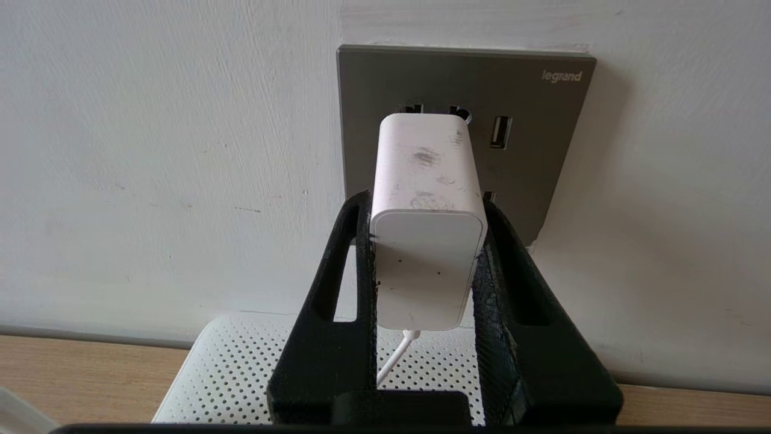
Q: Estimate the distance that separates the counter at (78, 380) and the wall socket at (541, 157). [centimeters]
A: Around 31.1 centimeters
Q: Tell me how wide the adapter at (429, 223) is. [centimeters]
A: Around 3.0 centimeters
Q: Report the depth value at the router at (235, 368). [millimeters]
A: Around 220 millimeters
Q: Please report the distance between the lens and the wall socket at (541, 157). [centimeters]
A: Around 15.2 centimeters
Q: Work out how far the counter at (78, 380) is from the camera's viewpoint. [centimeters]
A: Around 25.5 centimeters
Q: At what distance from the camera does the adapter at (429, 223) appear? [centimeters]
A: Around 10.1 centimeters
